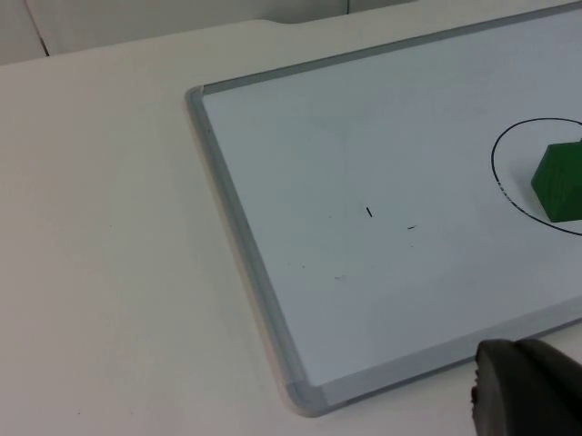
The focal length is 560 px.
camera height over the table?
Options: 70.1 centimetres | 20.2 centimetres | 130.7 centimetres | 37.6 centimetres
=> 37.6 centimetres
